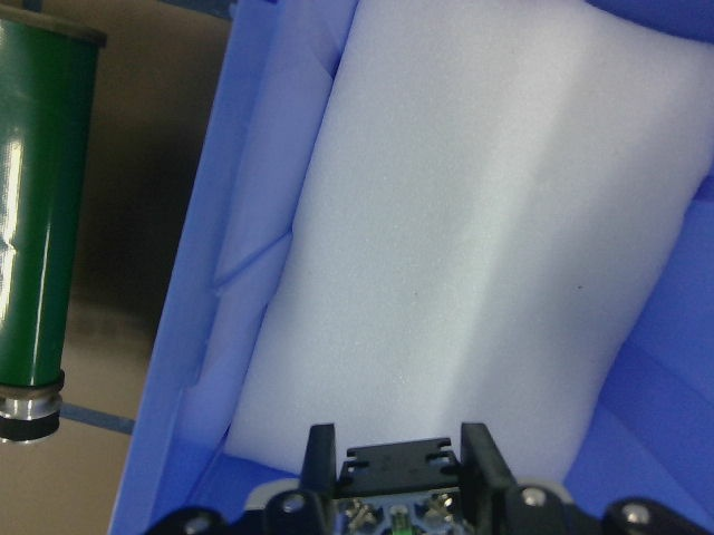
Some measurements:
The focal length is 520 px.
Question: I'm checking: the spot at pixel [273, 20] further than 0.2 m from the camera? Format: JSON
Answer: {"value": false}

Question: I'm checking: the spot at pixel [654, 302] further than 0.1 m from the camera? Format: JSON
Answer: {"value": true}

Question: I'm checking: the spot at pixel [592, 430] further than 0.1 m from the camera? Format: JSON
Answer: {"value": true}

